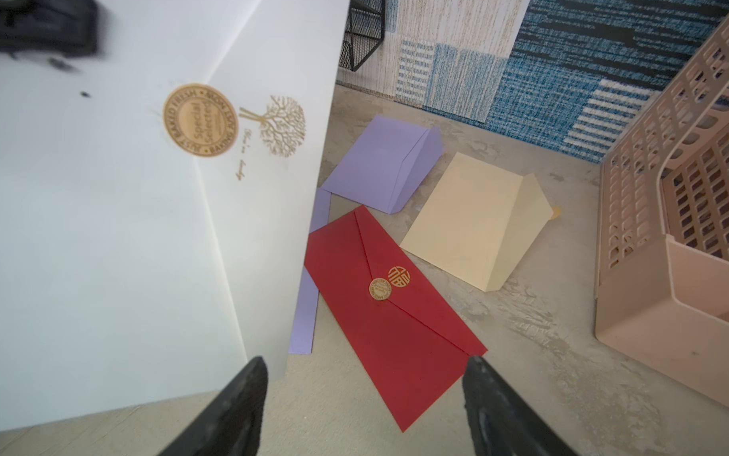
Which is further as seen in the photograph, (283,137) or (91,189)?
(283,137)

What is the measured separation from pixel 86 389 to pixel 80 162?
7.7cm

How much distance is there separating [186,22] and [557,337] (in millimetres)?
372

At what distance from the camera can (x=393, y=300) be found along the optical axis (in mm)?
300

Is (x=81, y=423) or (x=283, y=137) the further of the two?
(x=81, y=423)

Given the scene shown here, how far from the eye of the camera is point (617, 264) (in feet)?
0.984

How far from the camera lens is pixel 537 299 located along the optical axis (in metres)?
0.308

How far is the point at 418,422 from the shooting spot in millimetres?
235

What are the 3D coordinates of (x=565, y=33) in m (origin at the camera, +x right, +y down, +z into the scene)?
(0.307, -0.278, 0.406)

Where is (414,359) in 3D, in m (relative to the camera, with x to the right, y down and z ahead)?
(0.049, 0.120, 0.265)

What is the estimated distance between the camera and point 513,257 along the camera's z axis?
330 mm

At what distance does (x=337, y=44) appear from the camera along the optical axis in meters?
0.132

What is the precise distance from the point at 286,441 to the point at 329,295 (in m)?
0.125

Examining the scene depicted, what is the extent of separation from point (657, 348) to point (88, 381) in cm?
40.2

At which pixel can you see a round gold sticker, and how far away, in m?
(200, 120), 0.108 m

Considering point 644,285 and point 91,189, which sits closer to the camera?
point 91,189

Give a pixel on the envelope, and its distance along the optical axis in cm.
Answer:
(112, 245), 9.9 cm

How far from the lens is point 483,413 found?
0.274 feet

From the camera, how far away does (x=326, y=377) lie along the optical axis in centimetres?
25.4
